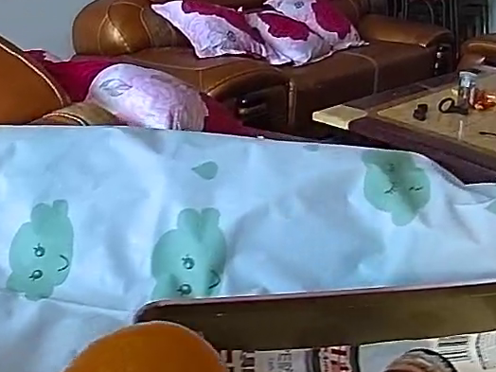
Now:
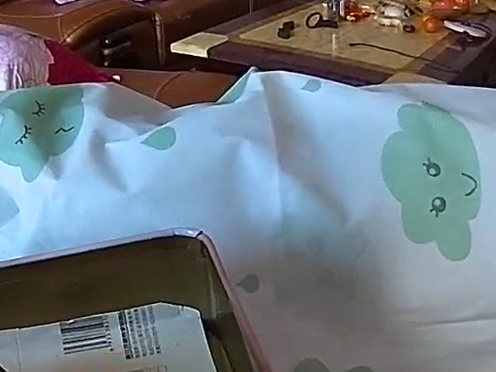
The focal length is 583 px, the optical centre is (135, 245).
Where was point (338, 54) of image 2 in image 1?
[468, 141]
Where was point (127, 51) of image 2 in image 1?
[260, 113]
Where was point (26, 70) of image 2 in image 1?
[185, 118]
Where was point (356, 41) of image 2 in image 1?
[485, 130]
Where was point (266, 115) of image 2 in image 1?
out of view
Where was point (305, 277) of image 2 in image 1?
out of view
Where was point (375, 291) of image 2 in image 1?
out of view
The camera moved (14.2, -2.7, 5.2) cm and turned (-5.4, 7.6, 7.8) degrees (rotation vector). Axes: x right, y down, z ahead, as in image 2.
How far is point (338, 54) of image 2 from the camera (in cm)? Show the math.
Same point in image 1: (468, 141)
Lens distortion: too large to triangulate
Depth by eye ≈ 141.3 cm
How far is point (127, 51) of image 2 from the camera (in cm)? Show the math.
Same point in image 1: (260, 113)
Lens distortion: too large to triangulate
Depth by eye ≈ 211.2 cm
